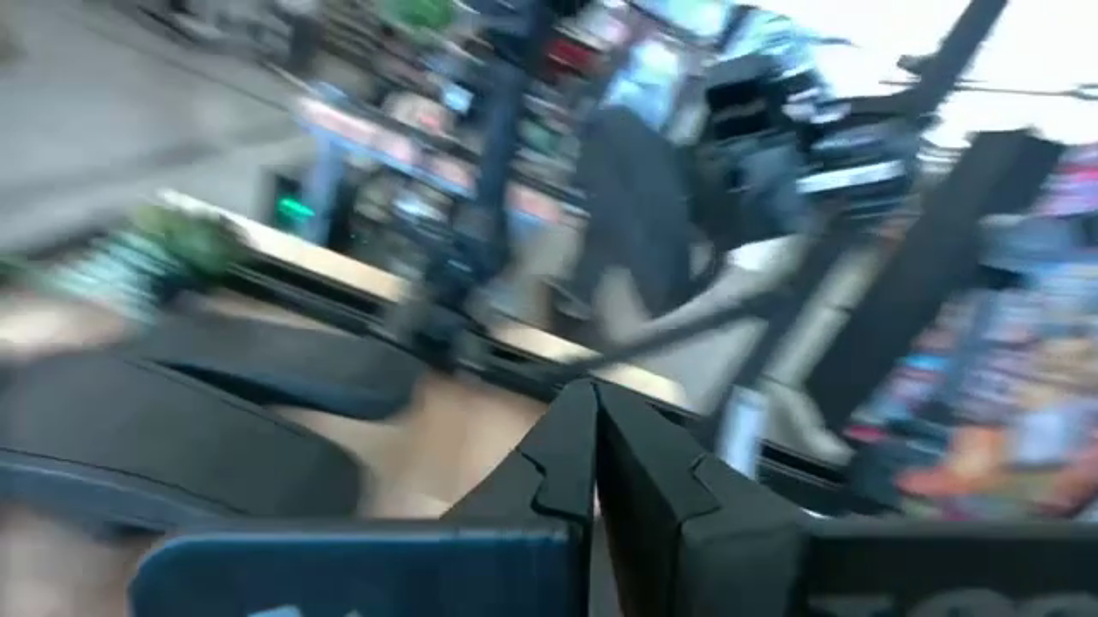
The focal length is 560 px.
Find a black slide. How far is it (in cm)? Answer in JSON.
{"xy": [337, 374], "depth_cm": 41.9}
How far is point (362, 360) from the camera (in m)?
0.445
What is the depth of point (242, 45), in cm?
457.9
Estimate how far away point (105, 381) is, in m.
0.356
